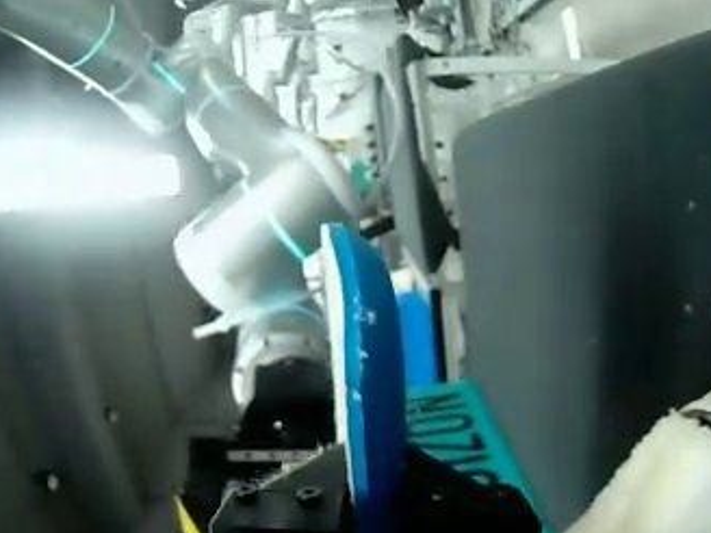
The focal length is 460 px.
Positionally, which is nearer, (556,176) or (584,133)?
(584,133)

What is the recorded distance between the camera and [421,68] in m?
1.19

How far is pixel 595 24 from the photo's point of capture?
128.2 cm

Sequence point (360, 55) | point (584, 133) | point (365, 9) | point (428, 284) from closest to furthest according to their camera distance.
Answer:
point (584, 133), point (428, 284), point (365, 9), point (360, 55)

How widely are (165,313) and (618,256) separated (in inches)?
176.92

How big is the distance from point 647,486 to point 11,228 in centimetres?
308.2

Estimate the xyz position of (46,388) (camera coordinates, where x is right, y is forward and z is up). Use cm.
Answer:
(-208.8, 249.7, -79.5)

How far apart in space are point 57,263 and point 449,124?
2752 millimetres

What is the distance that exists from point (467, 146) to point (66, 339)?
3.15 metres

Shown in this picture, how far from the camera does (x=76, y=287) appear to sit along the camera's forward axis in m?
2.90

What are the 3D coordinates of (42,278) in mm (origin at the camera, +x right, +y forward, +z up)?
(-2084, 2535, -57)

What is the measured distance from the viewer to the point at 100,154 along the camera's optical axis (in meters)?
2.34

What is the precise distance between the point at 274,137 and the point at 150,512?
4.16 metres

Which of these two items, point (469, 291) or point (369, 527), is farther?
point (469, 291)

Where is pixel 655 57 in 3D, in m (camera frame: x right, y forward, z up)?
(0.137, 0.163, 0.099)

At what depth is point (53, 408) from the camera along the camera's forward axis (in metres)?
2.54

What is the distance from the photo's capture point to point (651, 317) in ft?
0.66

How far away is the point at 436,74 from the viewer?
3.996ft

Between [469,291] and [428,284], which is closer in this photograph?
[469,291]

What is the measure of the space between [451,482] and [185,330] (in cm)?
492.8

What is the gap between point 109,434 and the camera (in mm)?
3117

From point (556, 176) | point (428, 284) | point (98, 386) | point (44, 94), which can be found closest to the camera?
point (556, 176)

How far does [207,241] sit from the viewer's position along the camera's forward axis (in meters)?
0.40
